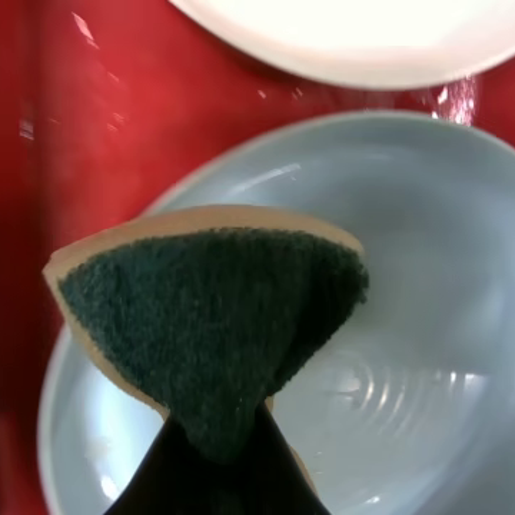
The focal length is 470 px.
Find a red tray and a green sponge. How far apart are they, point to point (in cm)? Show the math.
Red tray: pixel (102, 97), depth ≈ 12.2 cm
Green sponge: pixel (211, 306), depth ≈ 7.6 cm
Offset in the image plane ≈ 5.8 cm
Depth offset = 12.2 - 7.6 = 4.6 cm
Straight-line distance = sqrt(offset in the image plane^2 + depth offset^2) = sqrt(5.8^2 + 4.6^2) = 7.4 cm
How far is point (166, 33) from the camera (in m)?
0.122
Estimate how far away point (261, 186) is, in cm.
13.4
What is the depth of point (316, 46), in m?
0.127
